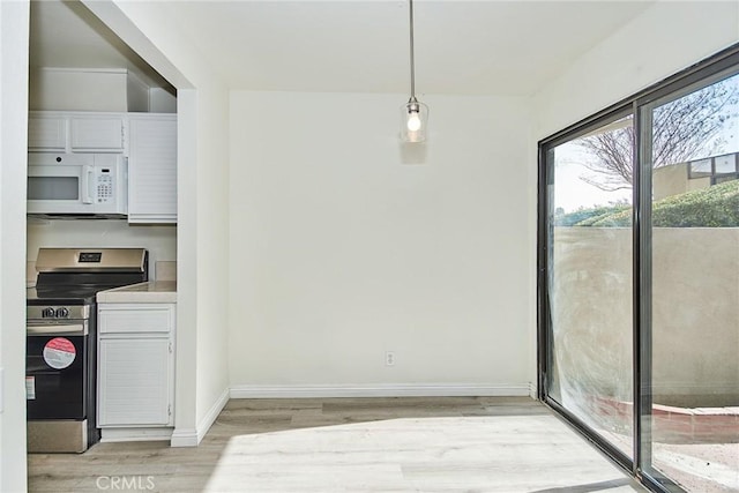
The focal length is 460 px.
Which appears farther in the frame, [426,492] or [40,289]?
[40,289]

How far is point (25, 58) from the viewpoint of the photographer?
3.92 ft

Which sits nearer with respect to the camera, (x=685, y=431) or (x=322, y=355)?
(x=685, y=431)

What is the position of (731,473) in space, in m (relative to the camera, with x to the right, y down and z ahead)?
(1.57, 0.99, 2.02)

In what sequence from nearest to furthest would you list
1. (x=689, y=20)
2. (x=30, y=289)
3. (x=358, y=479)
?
(x=689, y=20), (x=358, y=479), (x=30, y=289)

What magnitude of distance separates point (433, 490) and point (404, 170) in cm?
241

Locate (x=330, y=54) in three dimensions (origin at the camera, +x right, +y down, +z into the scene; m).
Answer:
(-0.26, -1.27, 3.08)

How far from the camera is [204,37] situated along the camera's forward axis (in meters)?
2.83

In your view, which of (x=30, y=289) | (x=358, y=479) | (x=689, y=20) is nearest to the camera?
(x=689, y=20)

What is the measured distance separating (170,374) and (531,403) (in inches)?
108

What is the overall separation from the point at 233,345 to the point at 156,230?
1.12 metres

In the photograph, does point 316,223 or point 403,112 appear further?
point 316,223

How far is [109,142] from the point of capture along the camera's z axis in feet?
10.6

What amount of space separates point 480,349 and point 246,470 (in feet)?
7.02

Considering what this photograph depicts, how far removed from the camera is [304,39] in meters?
2.85

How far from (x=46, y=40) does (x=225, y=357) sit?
8.17 ft

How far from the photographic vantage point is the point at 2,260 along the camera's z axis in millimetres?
1143

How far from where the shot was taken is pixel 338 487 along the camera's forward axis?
2.45 metres

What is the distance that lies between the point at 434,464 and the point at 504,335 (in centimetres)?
155

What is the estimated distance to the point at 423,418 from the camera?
341 cm

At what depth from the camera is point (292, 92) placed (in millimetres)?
3832

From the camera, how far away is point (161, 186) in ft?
10.8

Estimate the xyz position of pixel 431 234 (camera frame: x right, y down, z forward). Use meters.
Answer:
(0.52, -0.10, 3.92)
